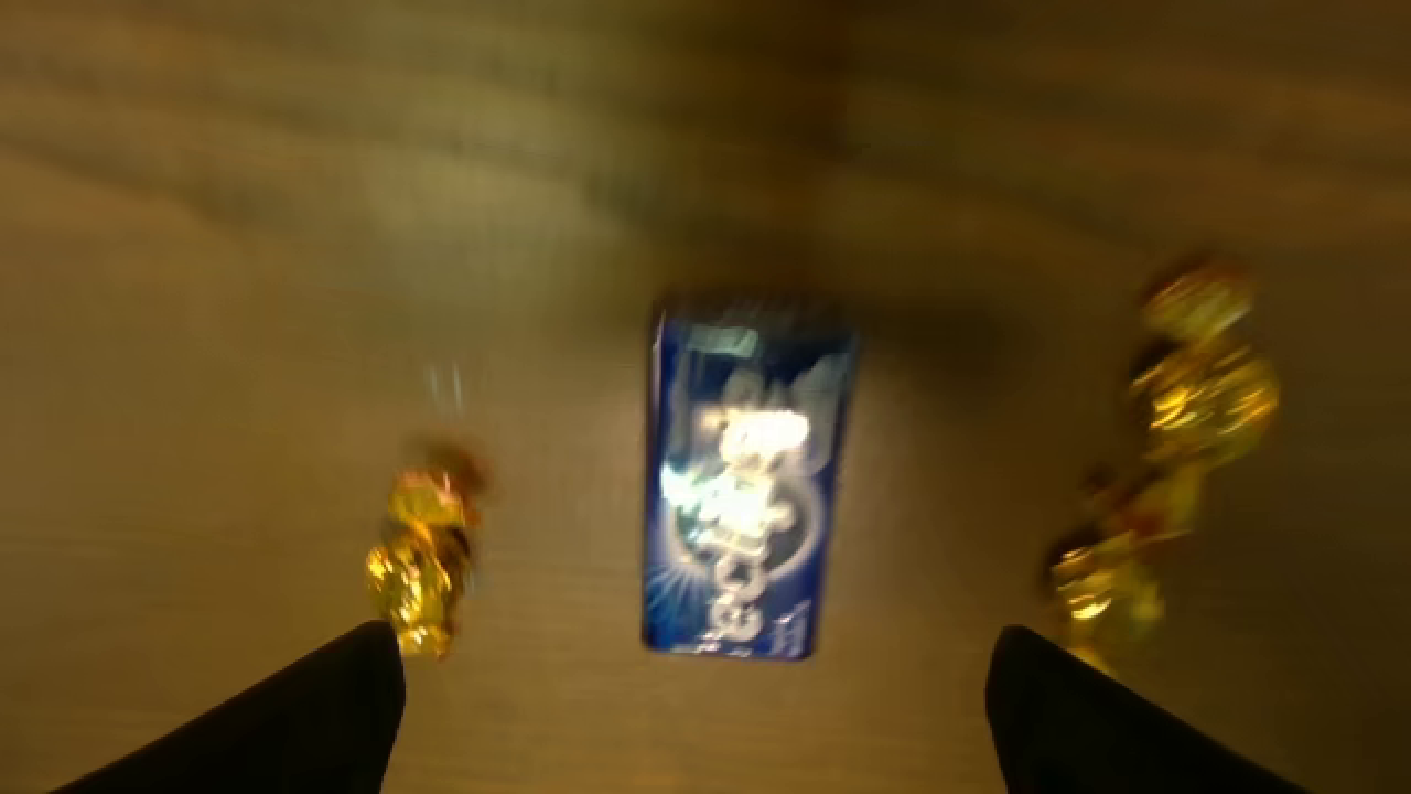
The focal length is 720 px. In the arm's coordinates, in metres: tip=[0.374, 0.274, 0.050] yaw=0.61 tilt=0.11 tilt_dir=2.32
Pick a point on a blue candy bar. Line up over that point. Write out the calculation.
Blue candy bar: pixel (750, 479)
Where the gripper would land: (710, 480)
Error right in the image ≈ 0.007 m
Error up in the image ≈ 0.000 m
Image right, in the arm's axes = (cos(yaw), sin(yaw)) = (cos(0.61), sin(0.61)) = (0.820, 0.573)
Image up, in the arm's axes = (-sin(yaw), cos(yaw)) = (-0.573, 0.820)
Move = error right * image right + error up * image up = 0.007 * (0.820, 0.573) + 0.000 * (-0.573, 0.820) = (0.006, 0.004) m
New position = tip + move = (0.374, 0.274) + (0.006, 0.004) = (0.380, 0.278) m
Distance to move = sqrt(0.006^2 + 0.004^2) = 0.007 m
Lined up already (within 0.02 m)? 0.007 < 0.02, so yes
